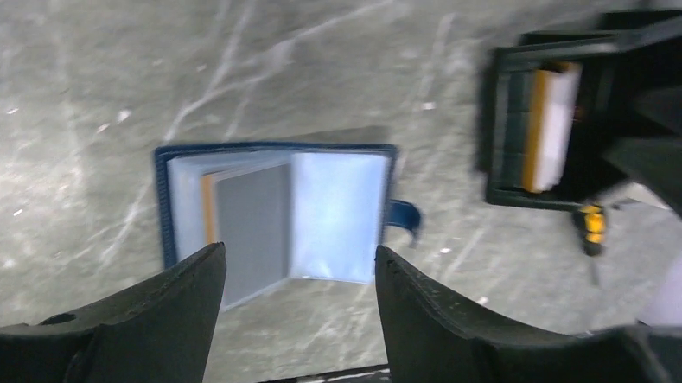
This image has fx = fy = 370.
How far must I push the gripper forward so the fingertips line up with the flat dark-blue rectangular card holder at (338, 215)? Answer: approx. 3.0 inches
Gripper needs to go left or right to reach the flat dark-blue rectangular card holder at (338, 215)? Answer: right
